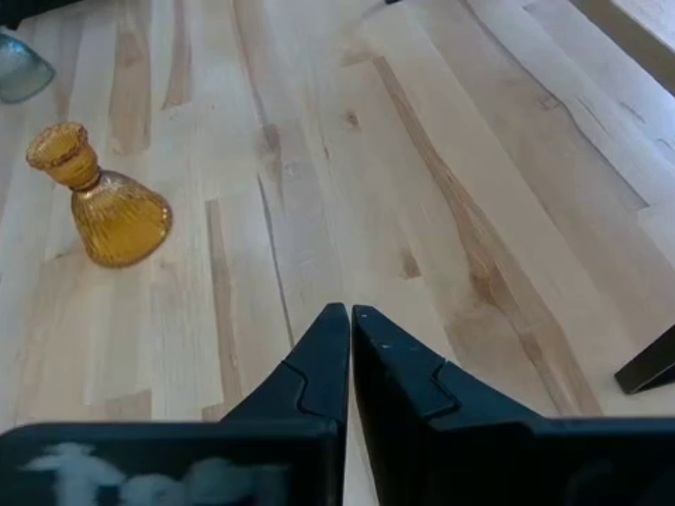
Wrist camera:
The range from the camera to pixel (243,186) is 34.7 cm.
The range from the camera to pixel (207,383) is 26.4 cm.
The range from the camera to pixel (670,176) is 29.6 cm.
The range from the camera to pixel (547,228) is 28.8 cm.
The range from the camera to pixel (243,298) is 29.2 cm.
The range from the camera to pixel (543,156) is 32.0 cm.
